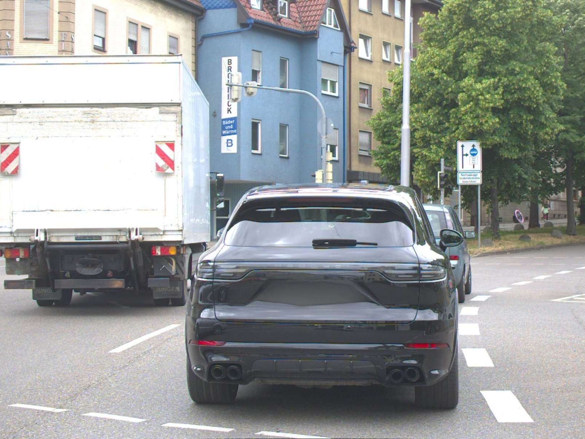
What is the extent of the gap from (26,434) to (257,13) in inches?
2026

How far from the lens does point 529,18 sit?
4543 centimetres

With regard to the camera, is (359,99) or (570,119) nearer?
(570,119)

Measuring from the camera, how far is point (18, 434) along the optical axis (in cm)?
824

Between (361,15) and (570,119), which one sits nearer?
(570,119)

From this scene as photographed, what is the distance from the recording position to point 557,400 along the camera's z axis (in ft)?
32.0

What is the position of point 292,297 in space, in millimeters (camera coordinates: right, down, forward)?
(-2, 506, 8140)

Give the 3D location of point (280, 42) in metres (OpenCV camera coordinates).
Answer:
(-0.58, -8.52, 60.84)

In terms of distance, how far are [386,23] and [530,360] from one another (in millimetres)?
59000

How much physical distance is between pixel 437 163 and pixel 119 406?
37.7m

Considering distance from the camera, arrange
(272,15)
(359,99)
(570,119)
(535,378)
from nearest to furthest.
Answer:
(535,378) → (570,119) → (272,15) → (359,99)

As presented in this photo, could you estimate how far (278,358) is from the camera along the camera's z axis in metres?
8.27

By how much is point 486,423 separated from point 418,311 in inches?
44.4

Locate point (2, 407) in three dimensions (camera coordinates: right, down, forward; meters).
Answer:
(-2.13, 1.37, 9.21)

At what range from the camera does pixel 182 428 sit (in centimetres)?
858

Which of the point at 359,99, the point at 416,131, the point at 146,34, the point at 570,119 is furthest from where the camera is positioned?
the point at 359,99

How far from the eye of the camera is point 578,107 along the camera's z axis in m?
51.1

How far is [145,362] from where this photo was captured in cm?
1200

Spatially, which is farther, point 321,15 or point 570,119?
point 321,15

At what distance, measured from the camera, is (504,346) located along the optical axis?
531 inches

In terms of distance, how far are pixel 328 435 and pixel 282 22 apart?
53.1 m

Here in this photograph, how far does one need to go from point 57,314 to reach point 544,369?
8122 mm

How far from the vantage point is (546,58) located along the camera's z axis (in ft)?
153
